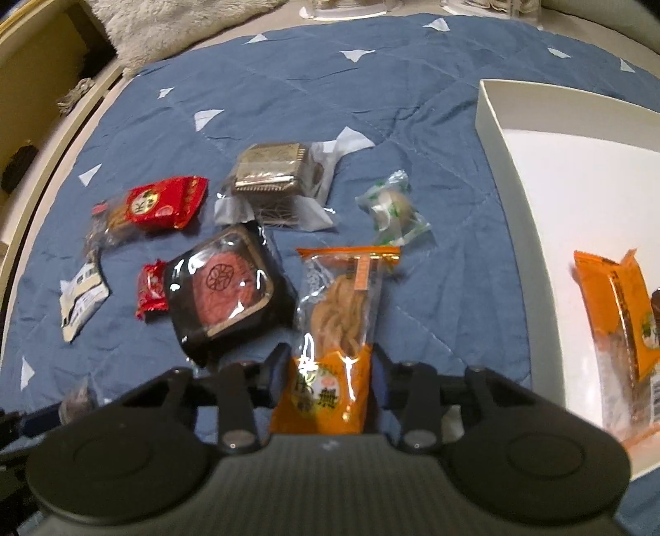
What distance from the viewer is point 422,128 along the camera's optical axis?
0.759ft

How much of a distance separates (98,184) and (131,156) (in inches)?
2.12

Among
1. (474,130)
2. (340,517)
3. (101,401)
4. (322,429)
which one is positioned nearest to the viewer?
(340,517)

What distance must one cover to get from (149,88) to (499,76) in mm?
480

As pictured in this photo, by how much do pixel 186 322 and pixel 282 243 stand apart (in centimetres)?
8.8

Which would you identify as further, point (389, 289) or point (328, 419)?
point (389, 289)

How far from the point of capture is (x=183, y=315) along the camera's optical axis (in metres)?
0.173

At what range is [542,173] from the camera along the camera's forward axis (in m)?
0.189

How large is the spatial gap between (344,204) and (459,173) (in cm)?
9.3

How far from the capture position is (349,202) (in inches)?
8.66

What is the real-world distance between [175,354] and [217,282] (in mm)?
64

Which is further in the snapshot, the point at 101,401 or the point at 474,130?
the point at 474,130

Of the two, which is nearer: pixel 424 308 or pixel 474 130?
pixel 424 308

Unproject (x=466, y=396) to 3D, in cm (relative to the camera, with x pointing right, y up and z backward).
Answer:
(4.1, -3.5, -8.1)

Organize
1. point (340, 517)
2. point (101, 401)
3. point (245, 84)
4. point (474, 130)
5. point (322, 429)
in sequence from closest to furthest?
point (340, 517) < point (322, 429) < point (101, 401) < point (474, 130) < point (245, 84)

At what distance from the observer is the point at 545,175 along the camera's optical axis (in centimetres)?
18.8

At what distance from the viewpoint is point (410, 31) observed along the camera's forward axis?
29.3cm

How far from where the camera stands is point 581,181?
17.8 cm

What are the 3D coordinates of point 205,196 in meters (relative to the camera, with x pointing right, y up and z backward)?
(-0.108, 0.072, -0.241)

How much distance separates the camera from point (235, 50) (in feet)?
1.130

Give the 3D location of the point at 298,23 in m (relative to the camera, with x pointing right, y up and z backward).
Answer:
(-0.058, 0.461, -0.403)

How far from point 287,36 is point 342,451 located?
0.485 metres

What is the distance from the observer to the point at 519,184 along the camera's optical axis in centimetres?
14.7
